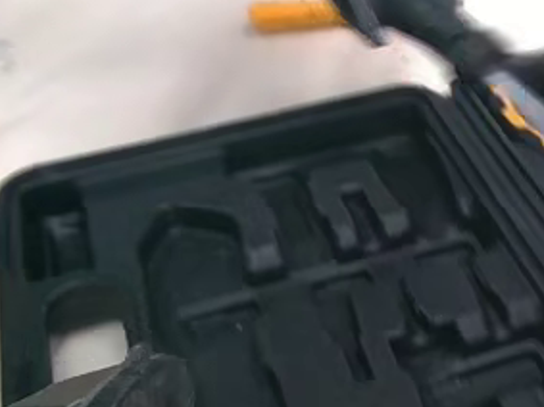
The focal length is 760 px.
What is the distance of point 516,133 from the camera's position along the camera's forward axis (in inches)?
12.78

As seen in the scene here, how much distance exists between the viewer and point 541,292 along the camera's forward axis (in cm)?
26.3

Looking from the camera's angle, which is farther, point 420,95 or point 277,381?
point 420,95

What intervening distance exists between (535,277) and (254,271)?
0.348 ft

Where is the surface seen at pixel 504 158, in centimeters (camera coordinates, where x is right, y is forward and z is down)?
(9.8, 31.2, -2.0)

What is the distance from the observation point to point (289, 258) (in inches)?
11.91

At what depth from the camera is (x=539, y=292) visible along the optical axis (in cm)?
26.4

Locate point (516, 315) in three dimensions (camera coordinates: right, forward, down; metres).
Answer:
(0.087, 0.259, 0.040)

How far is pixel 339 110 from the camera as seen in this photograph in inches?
13.69

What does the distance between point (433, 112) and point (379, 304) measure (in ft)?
0.355

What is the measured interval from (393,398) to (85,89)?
0.886ft

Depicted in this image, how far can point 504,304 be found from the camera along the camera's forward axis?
0.864 ft

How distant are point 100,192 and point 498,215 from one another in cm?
16.5

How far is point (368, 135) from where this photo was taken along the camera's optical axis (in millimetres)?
349

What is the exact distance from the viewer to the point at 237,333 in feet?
0.923

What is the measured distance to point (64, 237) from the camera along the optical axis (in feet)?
1.075

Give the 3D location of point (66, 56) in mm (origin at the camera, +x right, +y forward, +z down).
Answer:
(-113, 466, -81)

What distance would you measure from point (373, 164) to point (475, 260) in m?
0.075

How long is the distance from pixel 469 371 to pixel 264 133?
0.145 metres
